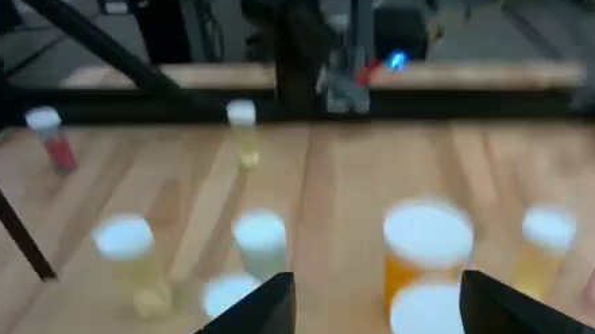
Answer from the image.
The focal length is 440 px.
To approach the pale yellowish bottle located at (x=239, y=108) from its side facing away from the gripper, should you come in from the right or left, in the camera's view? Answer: Left.
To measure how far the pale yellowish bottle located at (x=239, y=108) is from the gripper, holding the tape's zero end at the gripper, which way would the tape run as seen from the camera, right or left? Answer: Left.
